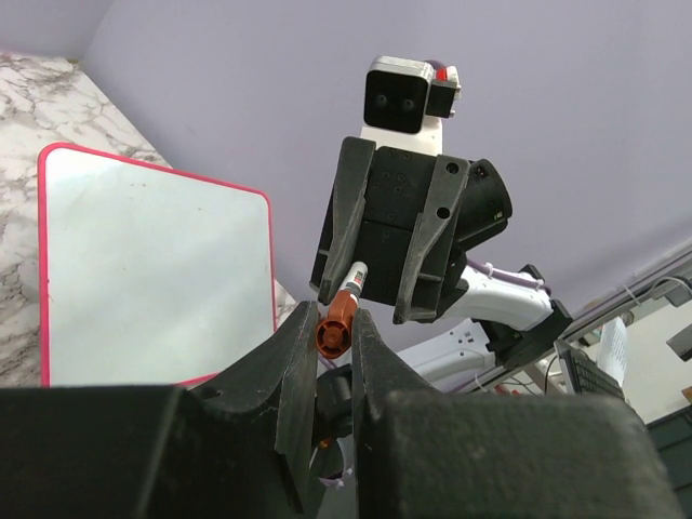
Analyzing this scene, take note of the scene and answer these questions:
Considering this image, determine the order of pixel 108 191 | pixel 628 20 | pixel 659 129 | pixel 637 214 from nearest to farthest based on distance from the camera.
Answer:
pixel 108 191 < pixel 628 20 < pixel 659 129 < pixel 637 214

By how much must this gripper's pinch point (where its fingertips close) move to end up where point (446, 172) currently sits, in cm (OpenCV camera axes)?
(6.6, -7.5, 10.9)

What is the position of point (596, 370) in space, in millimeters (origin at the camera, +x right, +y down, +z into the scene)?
(475, 203, 805)

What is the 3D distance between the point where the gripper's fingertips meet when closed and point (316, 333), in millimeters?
19

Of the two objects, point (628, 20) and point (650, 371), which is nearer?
point (628, 20)

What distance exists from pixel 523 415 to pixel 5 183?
714mm

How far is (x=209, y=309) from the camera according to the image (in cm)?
58.3

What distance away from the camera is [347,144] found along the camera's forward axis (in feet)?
0.88

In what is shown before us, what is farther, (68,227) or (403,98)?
(68,227)

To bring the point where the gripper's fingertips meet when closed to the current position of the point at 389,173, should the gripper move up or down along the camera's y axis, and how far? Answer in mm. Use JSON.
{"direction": "up", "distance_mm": 77}

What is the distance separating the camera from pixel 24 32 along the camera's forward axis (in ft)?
2.35

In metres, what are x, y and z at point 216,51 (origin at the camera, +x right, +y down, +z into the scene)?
(-0.251, -0.405, 0.798)

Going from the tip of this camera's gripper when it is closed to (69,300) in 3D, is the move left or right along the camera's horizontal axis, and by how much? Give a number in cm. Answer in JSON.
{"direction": "left", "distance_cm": 27.8}

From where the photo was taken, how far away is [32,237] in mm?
538

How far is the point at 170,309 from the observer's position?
529mm

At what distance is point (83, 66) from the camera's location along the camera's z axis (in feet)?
2.84

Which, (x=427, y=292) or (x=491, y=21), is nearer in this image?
(x=427, y=292)

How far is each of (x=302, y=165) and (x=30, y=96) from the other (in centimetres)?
46.3

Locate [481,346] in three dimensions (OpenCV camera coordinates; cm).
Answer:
(18.4, 11.3, 58.5)

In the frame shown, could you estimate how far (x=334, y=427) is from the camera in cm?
60.1

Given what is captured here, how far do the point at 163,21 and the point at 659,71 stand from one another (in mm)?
859

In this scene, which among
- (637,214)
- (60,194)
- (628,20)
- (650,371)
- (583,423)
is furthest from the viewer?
(650,371)

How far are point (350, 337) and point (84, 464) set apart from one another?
0.338 feet

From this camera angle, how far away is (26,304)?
481 mm

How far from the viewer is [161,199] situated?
0.53 metres

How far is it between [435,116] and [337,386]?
1.419 feet

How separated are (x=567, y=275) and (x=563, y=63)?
1.192ft
